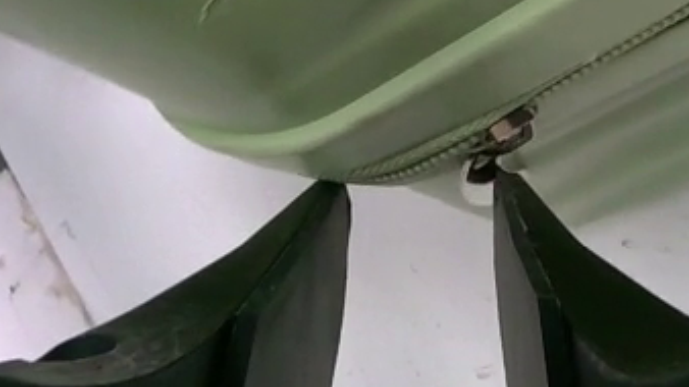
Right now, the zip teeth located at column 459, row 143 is 1.9cm from the gripper tips.
